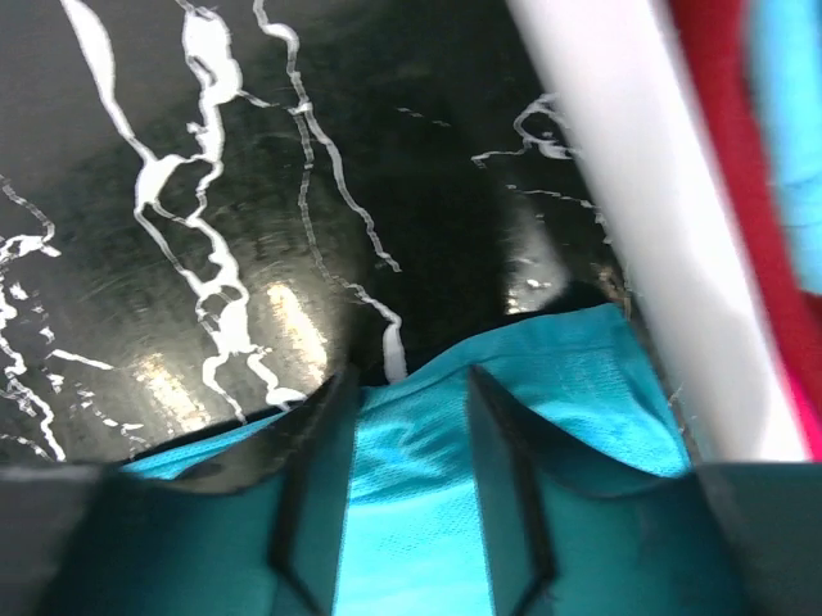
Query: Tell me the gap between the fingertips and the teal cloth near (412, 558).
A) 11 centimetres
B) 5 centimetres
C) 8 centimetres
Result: C
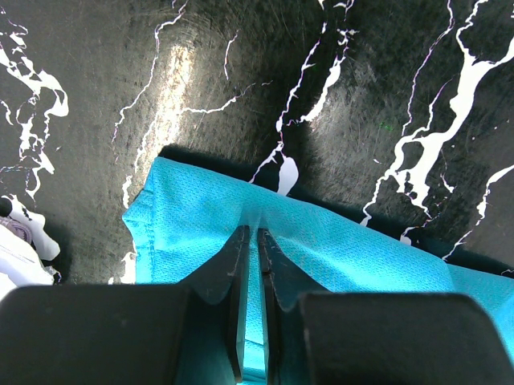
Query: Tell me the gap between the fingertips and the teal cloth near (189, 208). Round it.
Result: 3 centimetres
